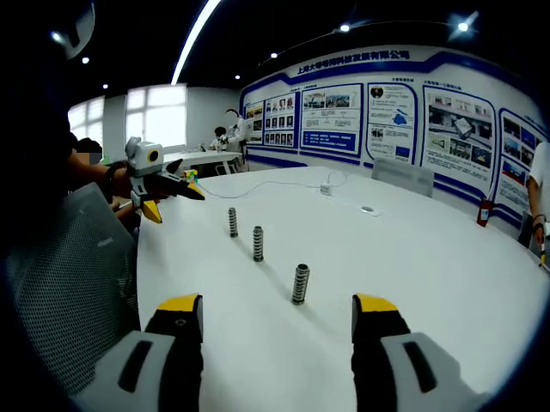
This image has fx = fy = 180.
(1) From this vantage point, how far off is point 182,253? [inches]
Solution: 11.2 inches
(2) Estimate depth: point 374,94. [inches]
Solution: 66.8 inches
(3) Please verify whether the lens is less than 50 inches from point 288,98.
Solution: no
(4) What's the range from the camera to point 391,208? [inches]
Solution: 21.3 inches
